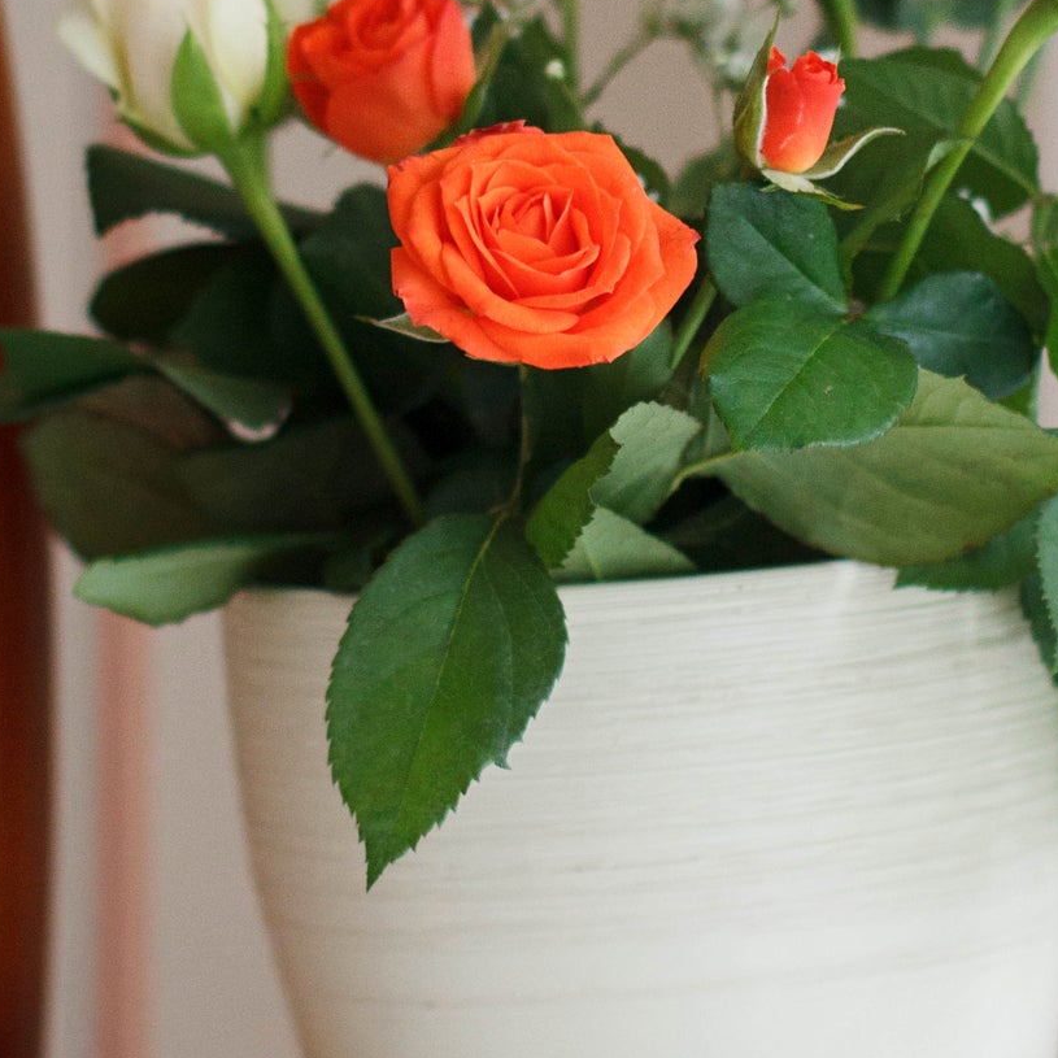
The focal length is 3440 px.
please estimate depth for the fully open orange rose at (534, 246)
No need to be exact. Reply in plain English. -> It's about 20 in away.
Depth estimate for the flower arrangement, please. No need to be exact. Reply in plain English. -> Somewhere near 21 in.
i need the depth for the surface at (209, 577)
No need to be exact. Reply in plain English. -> About 22 in.
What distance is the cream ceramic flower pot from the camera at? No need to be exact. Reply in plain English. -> 21 in from the camera.
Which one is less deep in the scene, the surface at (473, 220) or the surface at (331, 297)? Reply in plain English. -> Closer: the surface at (473, 220)
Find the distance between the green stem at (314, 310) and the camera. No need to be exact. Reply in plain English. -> The camera is 22 in from the green stem at (314, 310).
